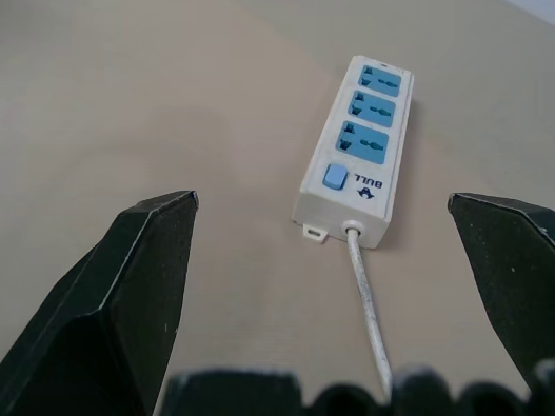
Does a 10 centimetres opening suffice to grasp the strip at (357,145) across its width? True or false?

True

